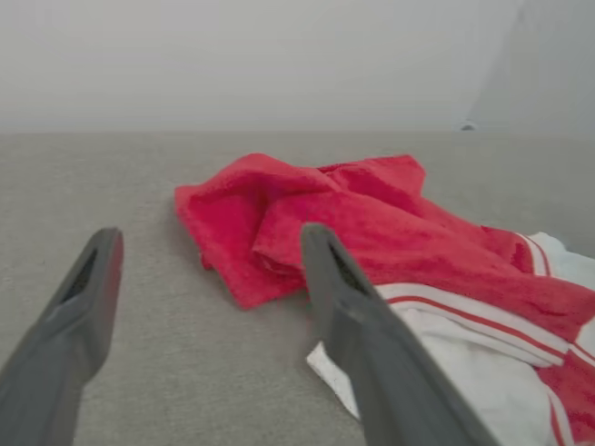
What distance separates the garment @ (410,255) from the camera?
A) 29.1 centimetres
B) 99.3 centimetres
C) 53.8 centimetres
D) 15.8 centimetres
A
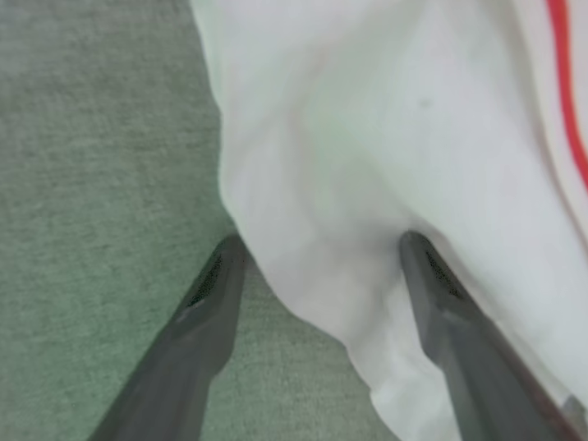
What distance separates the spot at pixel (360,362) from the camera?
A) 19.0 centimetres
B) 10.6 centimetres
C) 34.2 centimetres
B
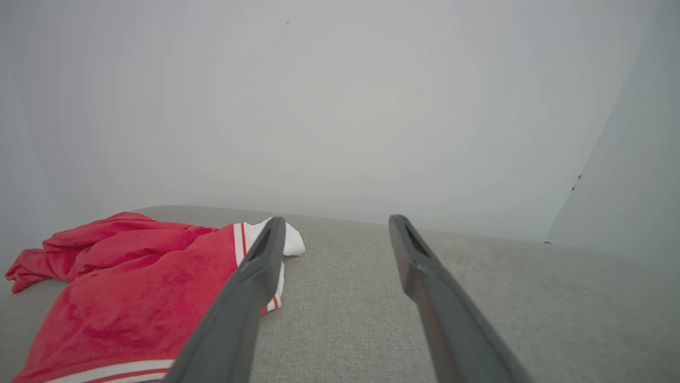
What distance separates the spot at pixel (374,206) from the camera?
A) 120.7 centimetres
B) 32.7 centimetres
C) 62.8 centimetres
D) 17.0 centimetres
C
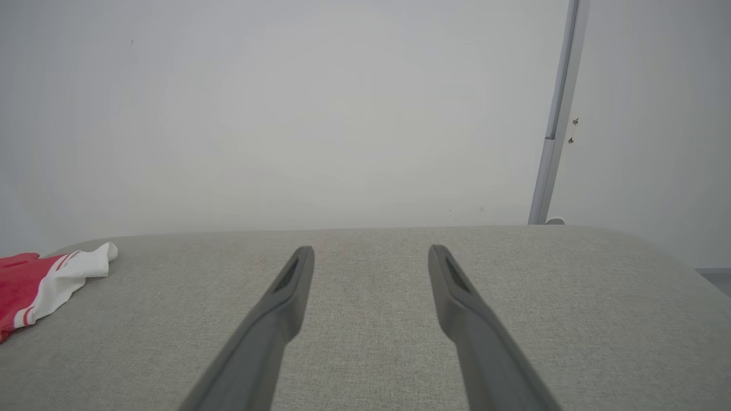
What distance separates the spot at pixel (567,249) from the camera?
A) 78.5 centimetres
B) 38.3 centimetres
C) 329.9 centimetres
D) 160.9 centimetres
B
